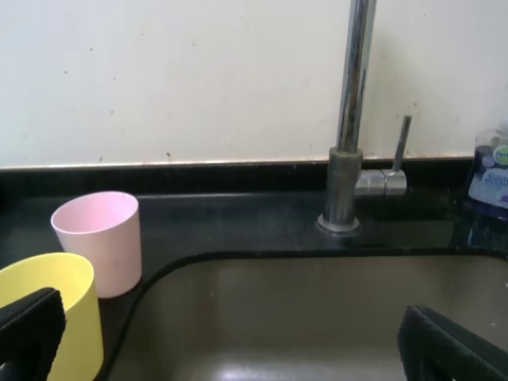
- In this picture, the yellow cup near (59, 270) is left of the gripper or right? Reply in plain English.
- Measured against the claw, the yellow cup near (59, 270) lies left.
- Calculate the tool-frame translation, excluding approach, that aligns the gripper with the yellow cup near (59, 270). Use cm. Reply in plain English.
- The alignment correction needed for the yellow cup near (59, 270) in gripper coordinates is 13.1 centimetres to the left and 9.7 centimetres down.
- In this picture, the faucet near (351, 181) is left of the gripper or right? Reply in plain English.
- Measured against the claw, the faucet near (351, 181) lies right.
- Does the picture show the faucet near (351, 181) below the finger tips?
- No.
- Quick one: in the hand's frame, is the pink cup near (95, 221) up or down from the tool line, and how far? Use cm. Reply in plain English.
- The gripper's vertical error to the pink cup near (95, 221), expressed in its own frame, is 11.0 centimetres down.
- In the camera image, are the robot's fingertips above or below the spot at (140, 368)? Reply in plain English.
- In the camera image, the robot's fingertips are above the spot at (140, 368).
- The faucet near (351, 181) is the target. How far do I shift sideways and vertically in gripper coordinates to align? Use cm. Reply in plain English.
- To center the faucet near (351, 181) on the tool axis, the gripper moves 12.9 centimetres to the right and 9.4 centimetres down.
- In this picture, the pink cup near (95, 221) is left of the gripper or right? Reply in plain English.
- Measured against the claw, the pink cup near (95, 221) lies left.
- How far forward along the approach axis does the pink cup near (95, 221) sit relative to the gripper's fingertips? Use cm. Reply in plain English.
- The approach-axis offset between the TCP and the pink cup near (95, 221) is 21.7 centimetres.
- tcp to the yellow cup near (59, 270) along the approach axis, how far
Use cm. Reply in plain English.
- The gripper's remaining advance to be level with the yellow cup near (59, 270) is 12.9 centimetres.
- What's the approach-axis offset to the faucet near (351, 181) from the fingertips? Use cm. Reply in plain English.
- The forward distance from the fingertips along the gripper's pointing direction to the faucet near (351, 181) is 27.9 centimetres.
